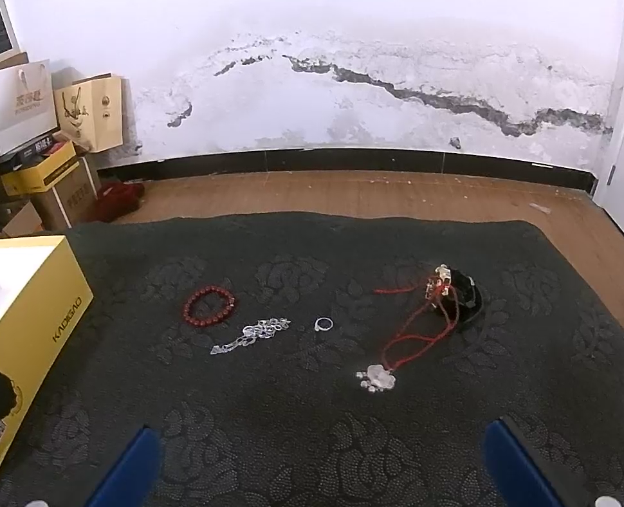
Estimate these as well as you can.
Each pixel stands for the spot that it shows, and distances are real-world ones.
**I'm wondering how far the point at (x=217, y=2) is from the point at (x=143, y=150).**
2.6 ft

**I'm wondering how far the point at (x=373, y=311) is from the point at (x=217, y=282).**
0.7 ft

**I'm wondering how far the point at (x=219, y=105) is from the point at (x=20, y=406).**
5.1 ft

**Looking at this photo, what's the depth of the point at (x=20, y=406)?**
1.1 ft

**How much distance separates the camera from the point at (x=143, y=150)?**
5.8 ft

**Judging by depth only, is the point at (x=219, y=105) nearer to the viewer than the point at (x=373, y=311)?**
no

